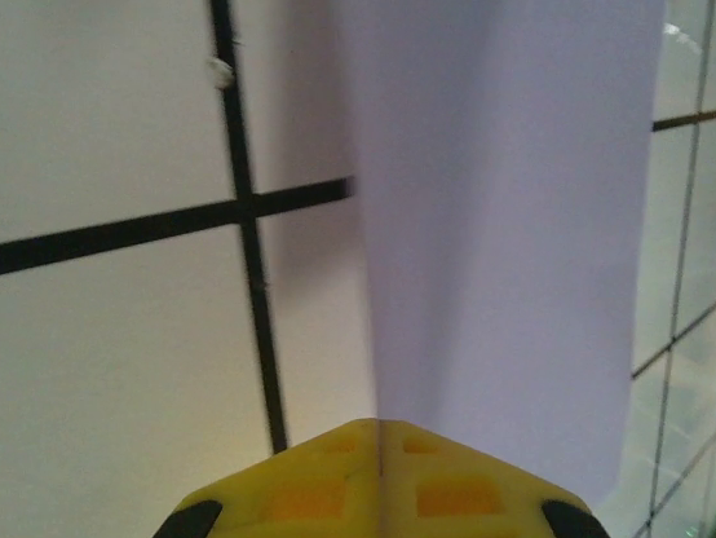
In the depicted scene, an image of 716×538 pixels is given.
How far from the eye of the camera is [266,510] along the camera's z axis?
0.220 ft

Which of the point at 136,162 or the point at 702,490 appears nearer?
the point at 136,162

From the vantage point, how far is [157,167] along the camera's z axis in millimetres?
73

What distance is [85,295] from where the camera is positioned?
7.1 cm

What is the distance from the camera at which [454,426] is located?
0.439ft

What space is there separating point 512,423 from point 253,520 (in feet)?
0.36

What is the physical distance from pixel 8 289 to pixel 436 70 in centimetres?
8.4

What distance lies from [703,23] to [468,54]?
137 mm

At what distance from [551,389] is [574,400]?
0.062 feet

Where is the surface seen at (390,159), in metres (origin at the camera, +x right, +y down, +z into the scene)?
(0.007, -0.022, 0.101)

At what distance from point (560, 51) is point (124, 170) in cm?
11.2

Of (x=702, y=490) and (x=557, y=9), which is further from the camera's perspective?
(x=702, y=490)

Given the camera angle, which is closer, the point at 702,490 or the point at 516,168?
the point at 516,168

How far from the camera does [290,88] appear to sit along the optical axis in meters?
0.08

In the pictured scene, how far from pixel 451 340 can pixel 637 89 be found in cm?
10.8

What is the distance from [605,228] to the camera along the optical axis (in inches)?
6.55

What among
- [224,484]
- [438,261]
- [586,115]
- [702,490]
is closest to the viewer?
[224,484]

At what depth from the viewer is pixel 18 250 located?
0.07m

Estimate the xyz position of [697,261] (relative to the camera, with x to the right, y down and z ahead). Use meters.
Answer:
(0.157, -0.003, 0.231)

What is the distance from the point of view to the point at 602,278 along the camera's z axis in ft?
0.56

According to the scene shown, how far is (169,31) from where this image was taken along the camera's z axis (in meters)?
0.07

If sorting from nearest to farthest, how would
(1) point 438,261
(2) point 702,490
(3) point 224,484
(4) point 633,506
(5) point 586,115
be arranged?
(3) point 224,484
(1) point 438,261
(5) point 586,115
(4) point 633,506
(2) point 702,490

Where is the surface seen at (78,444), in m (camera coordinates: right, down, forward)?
(-0.041, 0.025, 0.074)
